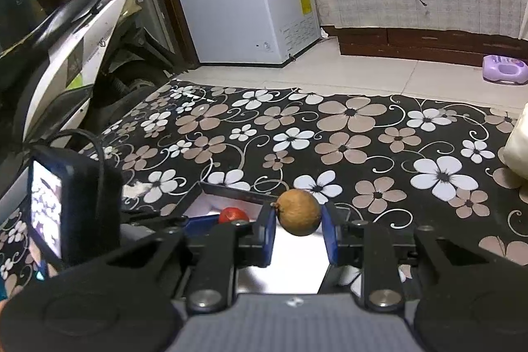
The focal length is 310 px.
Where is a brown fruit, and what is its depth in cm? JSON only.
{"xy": [299, 210], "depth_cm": 13.1}
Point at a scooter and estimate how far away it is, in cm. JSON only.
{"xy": [59, 78], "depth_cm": 83.7}
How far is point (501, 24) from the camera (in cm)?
121.8
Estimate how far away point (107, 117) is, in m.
1.043
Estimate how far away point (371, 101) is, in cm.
46.9
